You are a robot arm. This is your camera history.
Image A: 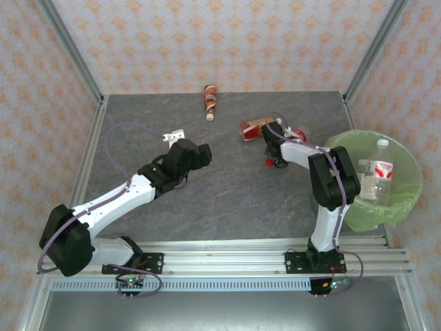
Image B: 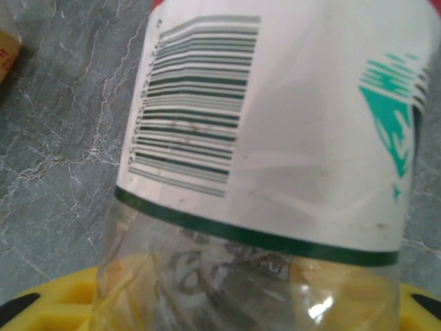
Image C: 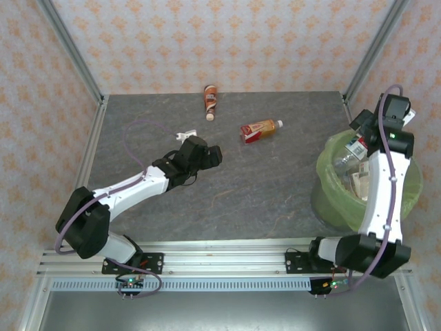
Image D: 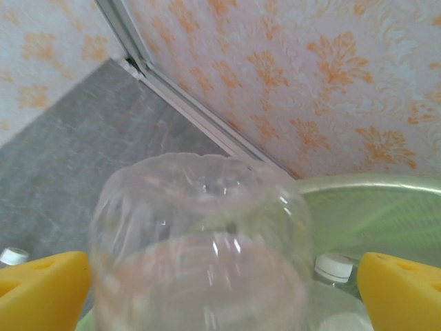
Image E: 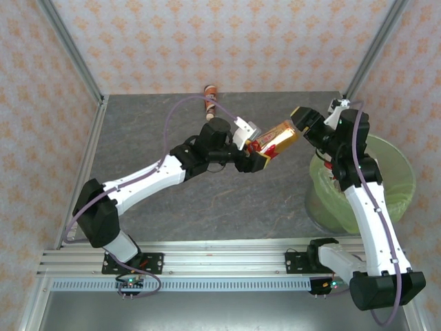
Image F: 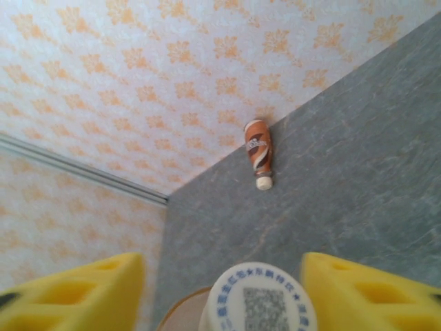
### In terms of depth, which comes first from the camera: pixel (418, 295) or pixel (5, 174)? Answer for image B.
The nearer one is pixel (418, 295).

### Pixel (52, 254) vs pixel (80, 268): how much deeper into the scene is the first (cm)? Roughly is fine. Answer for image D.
Just about 32 centimeters.

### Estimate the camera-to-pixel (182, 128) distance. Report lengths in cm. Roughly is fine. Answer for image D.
It's roughly 46 centimeters from the lens.

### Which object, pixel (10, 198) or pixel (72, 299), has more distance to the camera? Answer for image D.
Pixel (10, 198), I'd say.

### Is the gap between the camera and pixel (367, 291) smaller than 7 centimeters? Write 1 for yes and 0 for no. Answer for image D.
0

